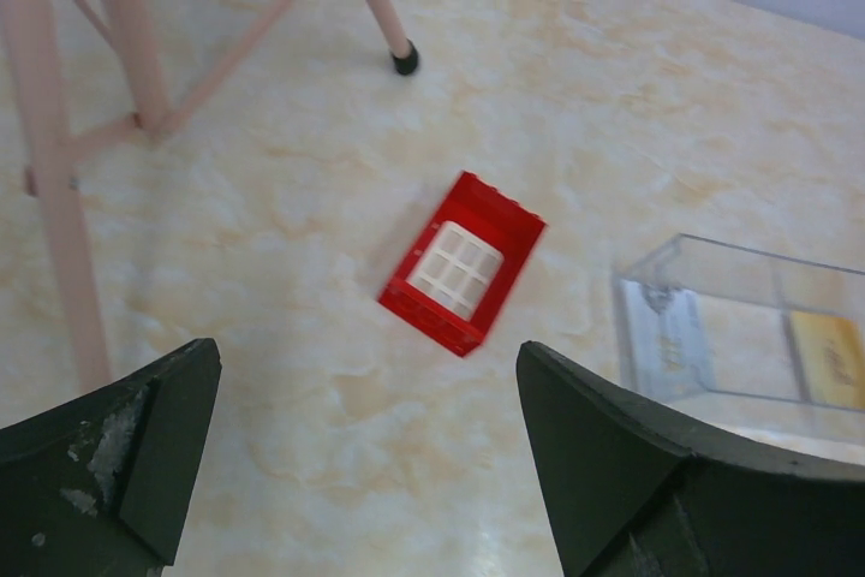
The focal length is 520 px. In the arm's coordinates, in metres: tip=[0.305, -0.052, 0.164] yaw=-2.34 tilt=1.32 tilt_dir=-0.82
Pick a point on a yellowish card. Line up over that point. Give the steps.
Yellowish card: pixel (828, 335)
Where the gripper would land: (314, 440)
Error right in the image ≈ 0.370 m
Error up in the image ≈ 0.084 m
Image right, in the arm's axes = (cos(yaw), sin(yaw)) = (cos(-2.34), sin(-2.34)) = (-0.696, -0.718)
Image up, in the arm's axes = (-sin(yaw), cos(yaw)) = (0.718, -0.696)
Move = error right · image right + error up · image up = 0.370 · (-0.696, -0.718) + 0.084 · (0.718, -0.696) = (-0.197, -0.324) m
Goal = tip + move = (0.305, -0.052) + (-0.197, -0.324) = (0.108, -0.376) m
Distance to move = √((-0.197)² + (-0.324)²) = 0.379 m
Lined up already (within 0.02 m)? 0.379 ≥ 0.02, so no
